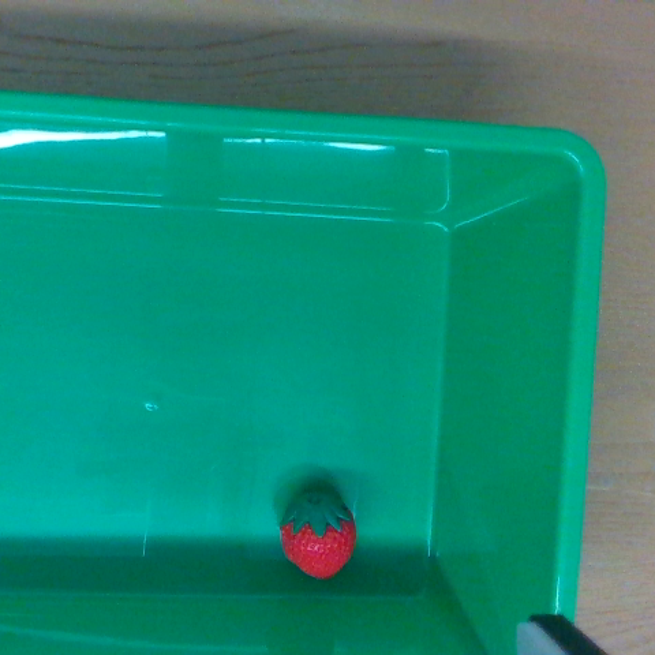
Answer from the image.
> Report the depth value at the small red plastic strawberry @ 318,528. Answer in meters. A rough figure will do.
Depth: 0.27 meters.
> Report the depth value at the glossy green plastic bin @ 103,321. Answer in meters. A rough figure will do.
Depth: 0.28 meters.
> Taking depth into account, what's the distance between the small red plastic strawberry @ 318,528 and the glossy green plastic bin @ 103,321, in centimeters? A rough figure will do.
Just about 10 centimeters.
